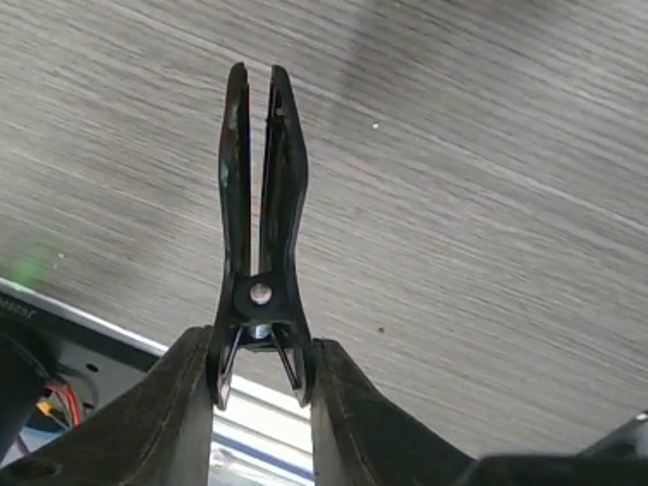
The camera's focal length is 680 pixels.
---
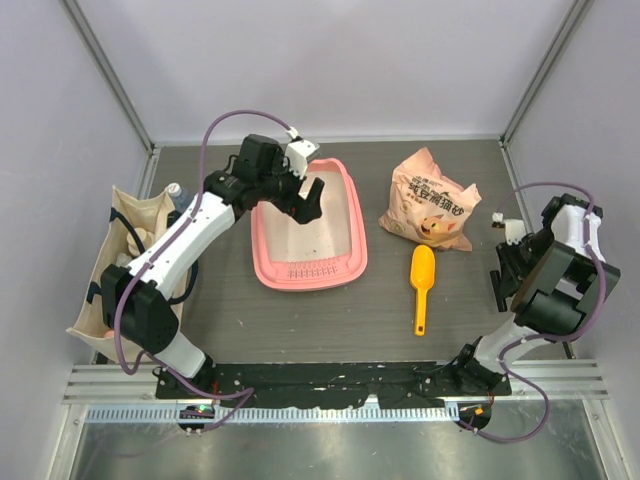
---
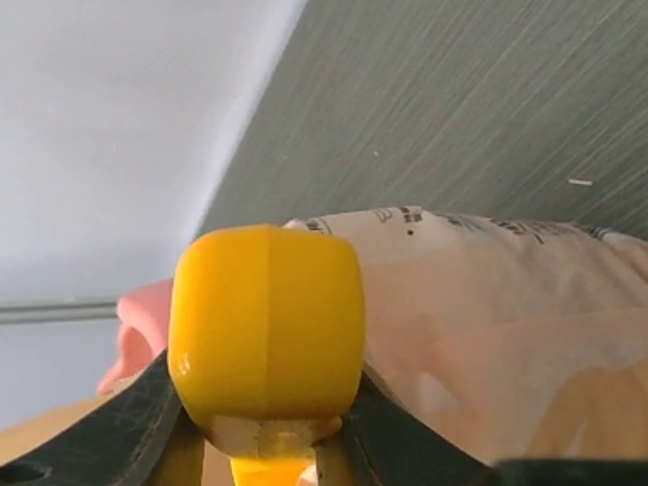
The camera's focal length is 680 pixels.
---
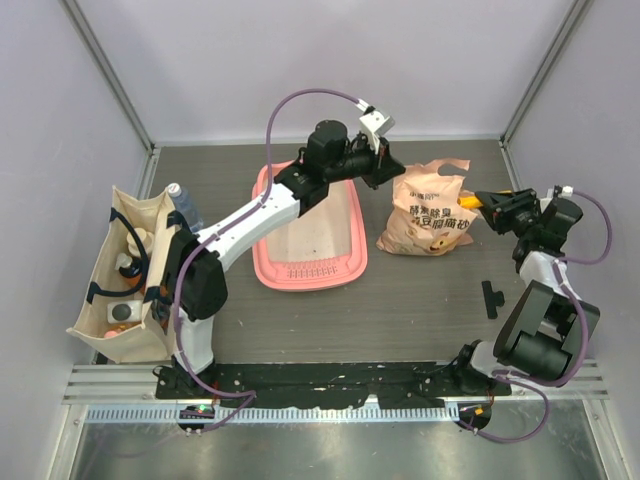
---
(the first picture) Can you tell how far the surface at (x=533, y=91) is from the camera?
Roughly 6.9 inches
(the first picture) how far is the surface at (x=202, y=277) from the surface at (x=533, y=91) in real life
Roughly 5.5 inches
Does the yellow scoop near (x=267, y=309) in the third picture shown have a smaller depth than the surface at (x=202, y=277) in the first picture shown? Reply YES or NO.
YES
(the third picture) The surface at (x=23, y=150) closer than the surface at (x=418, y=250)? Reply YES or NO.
NO
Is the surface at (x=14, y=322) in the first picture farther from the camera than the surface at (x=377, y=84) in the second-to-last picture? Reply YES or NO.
NO
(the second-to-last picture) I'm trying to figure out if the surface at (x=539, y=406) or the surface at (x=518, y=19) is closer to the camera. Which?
The surface at (x=539, y=406)
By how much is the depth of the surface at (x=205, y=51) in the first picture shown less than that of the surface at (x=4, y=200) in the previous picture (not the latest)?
23.7 inches
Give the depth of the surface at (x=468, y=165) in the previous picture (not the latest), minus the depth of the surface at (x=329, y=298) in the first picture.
4.8 inches
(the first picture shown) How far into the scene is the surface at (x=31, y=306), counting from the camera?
Roughly 11.8 inches
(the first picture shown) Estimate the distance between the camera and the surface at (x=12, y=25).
Roughly 7.6 inches
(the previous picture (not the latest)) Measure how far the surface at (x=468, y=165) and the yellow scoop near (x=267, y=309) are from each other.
Roughly 11.8 inches
